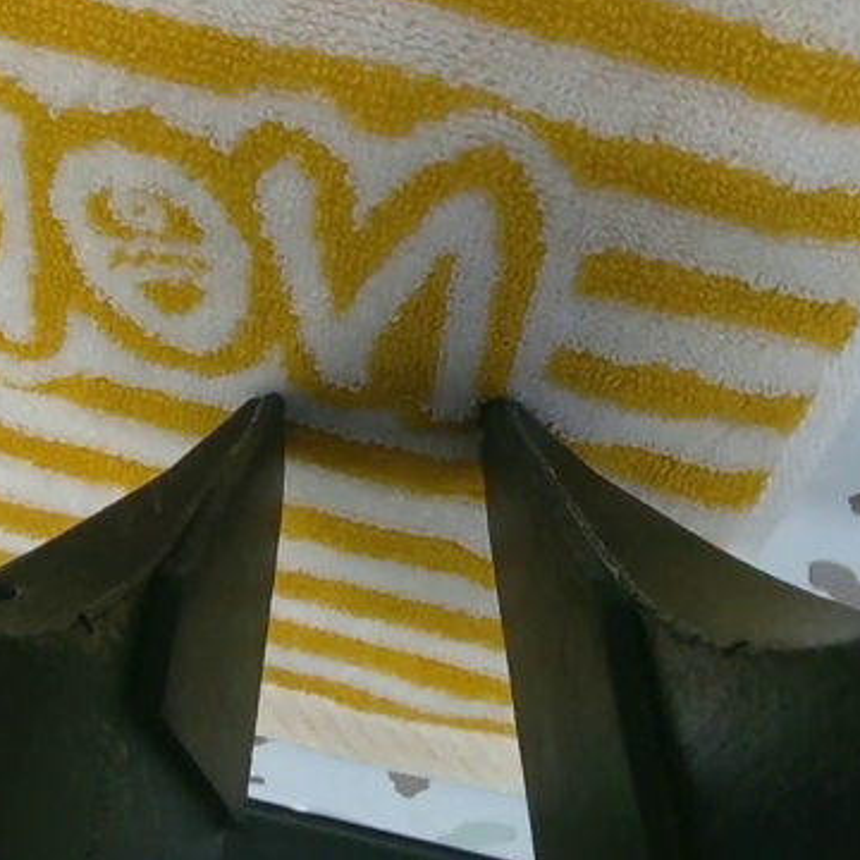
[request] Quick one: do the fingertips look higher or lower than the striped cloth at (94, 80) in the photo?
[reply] Lower.
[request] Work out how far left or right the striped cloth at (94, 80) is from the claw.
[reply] 4 centimeters left.
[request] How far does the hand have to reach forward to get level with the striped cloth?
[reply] 2 centimeters.
